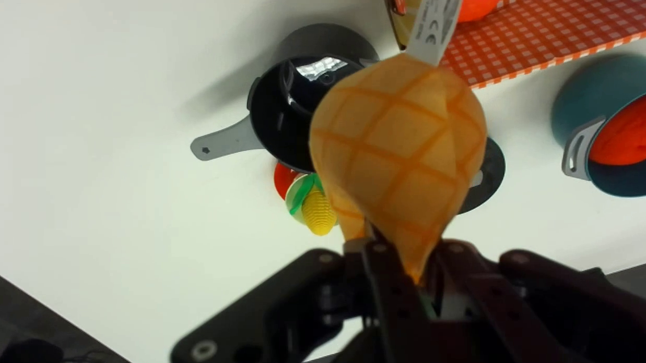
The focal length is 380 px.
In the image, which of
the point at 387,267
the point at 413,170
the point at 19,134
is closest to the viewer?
the point at 387,267

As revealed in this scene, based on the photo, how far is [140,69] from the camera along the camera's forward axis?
0.381 metres

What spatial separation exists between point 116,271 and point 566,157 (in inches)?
22.93

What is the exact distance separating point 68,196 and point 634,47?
0.638 metres

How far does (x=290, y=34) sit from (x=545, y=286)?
0.296 meters

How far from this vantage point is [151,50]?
0.370 m

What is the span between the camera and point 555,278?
0.358ft

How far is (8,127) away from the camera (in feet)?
1.385

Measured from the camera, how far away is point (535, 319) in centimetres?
8.7

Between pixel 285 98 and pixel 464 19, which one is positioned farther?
pixel 285 98

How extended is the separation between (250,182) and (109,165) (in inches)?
6.48

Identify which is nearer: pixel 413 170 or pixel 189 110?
pixel 413 170

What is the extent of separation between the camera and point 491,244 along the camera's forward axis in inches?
20.19

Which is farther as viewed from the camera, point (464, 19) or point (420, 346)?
point (464, 19)

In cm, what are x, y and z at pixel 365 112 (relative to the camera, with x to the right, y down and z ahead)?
(1.6, -2.6, 14.6)

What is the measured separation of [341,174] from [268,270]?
432mm

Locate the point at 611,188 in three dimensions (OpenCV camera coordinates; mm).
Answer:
(269, 7, 357)

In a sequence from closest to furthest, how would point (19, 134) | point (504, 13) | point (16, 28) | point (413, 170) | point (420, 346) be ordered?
1. point (420, 346)
2. point (413, 170)
3. point (504, 13)
4. point (16, 28)
5. point (19, 134)

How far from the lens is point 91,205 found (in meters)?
0.485

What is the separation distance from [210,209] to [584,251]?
50.0 cm

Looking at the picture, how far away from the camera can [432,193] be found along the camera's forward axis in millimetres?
136

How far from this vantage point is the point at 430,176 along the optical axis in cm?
13.6

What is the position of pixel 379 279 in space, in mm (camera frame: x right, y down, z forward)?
(15, 26, 103)
